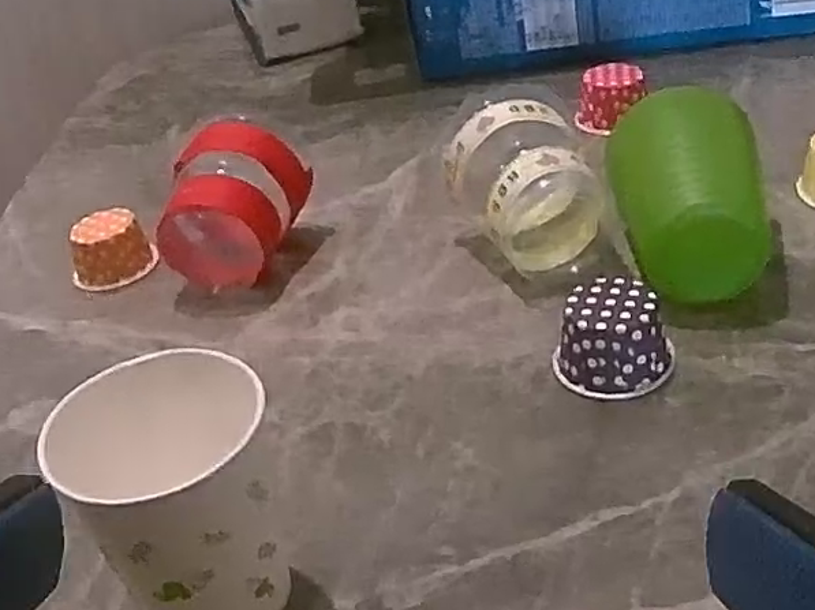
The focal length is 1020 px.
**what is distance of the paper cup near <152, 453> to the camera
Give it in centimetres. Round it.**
32 cm

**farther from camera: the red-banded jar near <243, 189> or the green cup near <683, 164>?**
the red-banded jar

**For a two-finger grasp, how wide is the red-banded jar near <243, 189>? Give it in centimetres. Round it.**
6 cm

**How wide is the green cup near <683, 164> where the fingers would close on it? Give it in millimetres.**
64 mm

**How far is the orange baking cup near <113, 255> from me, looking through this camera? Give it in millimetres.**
530 mm

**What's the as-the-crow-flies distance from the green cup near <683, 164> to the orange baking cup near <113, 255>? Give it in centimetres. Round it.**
30 cm

